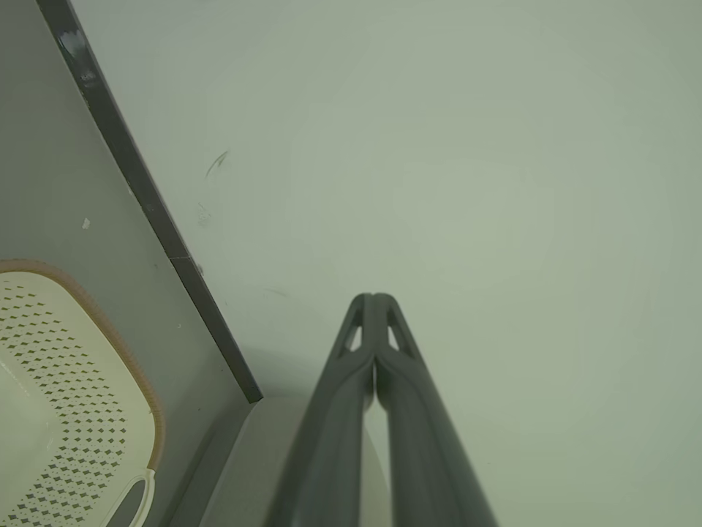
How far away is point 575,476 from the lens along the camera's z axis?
0.842 meters

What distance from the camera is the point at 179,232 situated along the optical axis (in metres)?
0.644

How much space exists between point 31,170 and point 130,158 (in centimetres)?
13.9

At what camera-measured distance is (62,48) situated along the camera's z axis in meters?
0.492

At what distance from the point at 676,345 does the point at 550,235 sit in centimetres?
33.3

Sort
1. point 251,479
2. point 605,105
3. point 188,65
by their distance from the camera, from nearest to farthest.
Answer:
point 605,105 → point 188,65 → point 251,479

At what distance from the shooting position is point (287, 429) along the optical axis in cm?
64.4

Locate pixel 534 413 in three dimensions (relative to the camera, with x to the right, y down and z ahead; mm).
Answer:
(393, 322, 744)

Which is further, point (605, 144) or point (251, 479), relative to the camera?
point (251, 479)

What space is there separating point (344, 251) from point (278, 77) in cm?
27.6

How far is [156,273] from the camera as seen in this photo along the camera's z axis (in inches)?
25.35

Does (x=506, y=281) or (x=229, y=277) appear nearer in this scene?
(x=506, y=281)

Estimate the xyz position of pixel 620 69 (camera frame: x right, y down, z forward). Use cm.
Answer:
(32.4, -23.4, 39.2)

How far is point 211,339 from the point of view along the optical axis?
76.7cm

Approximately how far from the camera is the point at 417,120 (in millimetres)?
473

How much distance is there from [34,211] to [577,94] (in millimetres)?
693

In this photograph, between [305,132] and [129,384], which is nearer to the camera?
[129,384]

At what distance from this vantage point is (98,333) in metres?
0.388

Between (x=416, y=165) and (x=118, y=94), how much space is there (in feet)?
1.454

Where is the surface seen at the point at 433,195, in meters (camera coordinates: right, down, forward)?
(0.123, -0.101, 0.527)

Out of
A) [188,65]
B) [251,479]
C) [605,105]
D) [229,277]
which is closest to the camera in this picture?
[605,105]

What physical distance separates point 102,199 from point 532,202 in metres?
0.638

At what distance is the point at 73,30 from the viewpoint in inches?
18.92
